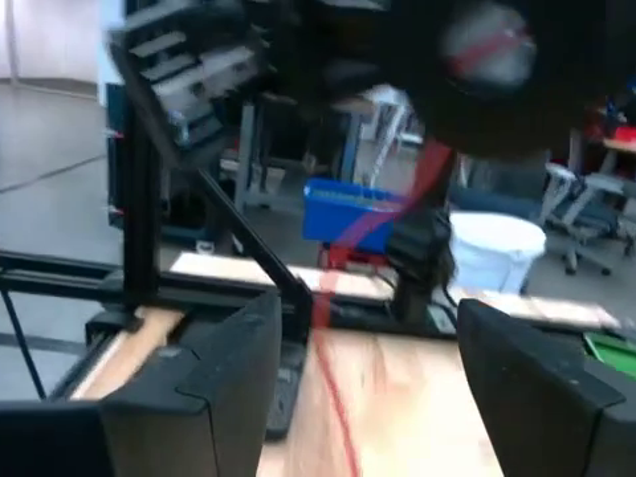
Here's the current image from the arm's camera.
> The point at x=49, y=134 is how far from the camera? No need to be exact.
About 14 feet.
> Depth reading at the point at x=277, y=151? No need to be exact.
About 11 feet.
> How far away from the viewer does the point at x=5, y=266 sit? No need to be exact.
About 2 feet.
> how far away is the point at x=374, y=261 from the camera in this shot
No need to be exact.
About 7 feet.
